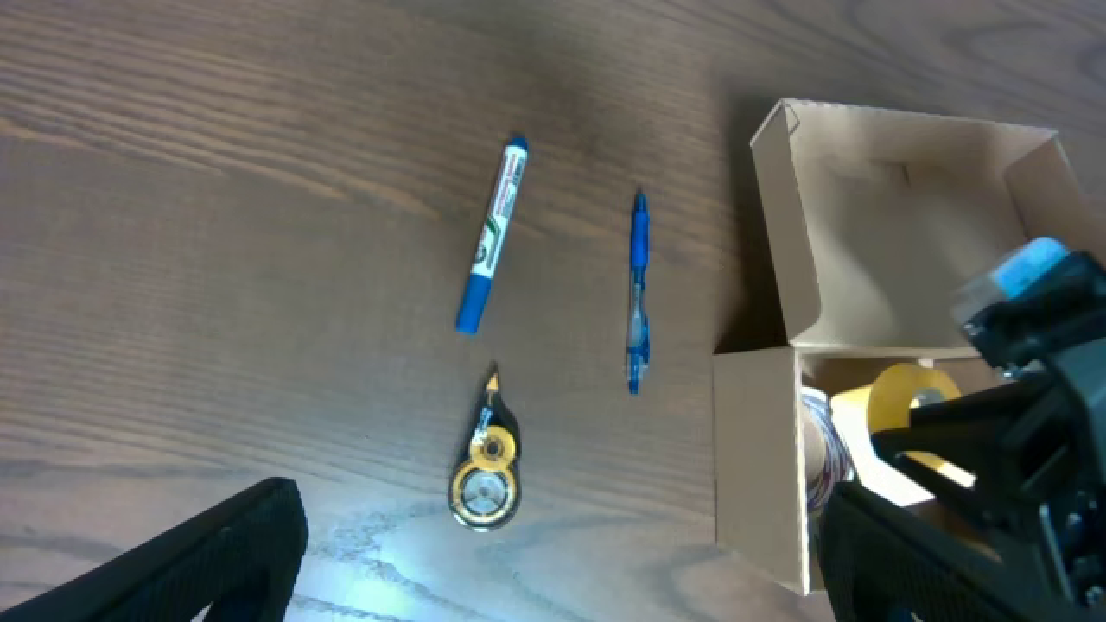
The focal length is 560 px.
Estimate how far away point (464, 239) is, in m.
0.384
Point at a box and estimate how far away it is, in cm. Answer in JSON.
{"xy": [908, 196], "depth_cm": 35.1}
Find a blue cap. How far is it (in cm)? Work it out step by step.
Pixel: (477, 285)
Edges: (463, 333), (481, 277)
Size in pixels = sqrt((481 - 463)^2 + (333 - 277)^2) = 59 px
True size: about 3.9 cm
Distance = focal length * true size / size in pixels = 560 * 3.9 / 59 = 37.0 cm
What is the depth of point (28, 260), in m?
0.334
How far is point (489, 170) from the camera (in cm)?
39.3
